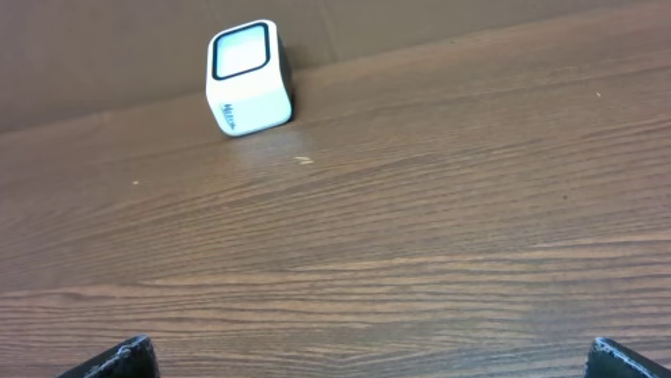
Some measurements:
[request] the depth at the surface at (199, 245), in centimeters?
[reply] About 39.6 cm
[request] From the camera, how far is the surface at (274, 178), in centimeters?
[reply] About 44.1 cm
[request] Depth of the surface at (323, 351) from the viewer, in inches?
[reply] About 10.8 in
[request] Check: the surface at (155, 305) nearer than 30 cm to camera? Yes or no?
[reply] No
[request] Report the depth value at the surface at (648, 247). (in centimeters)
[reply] About 25.4 cm
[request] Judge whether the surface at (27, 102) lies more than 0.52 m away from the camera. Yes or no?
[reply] Yes
